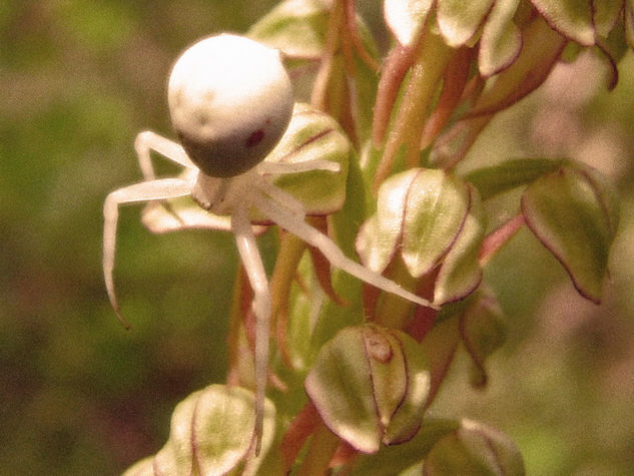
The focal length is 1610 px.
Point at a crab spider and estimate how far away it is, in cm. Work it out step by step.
Position in the image: (232, 169)
Edge pixels: (199, 43), (256, 449)
Apparent size = sqrt((256 - 199)^2 + (449 - 43)^2) = 410 px
True size: about 1.8 cm
Distance from the camera = focal length * true size / apparent size = 1610 * 1.8 / 410 = 7.1 cm
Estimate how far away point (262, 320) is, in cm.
7.3
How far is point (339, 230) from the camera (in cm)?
7.5
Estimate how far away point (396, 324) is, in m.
0.074
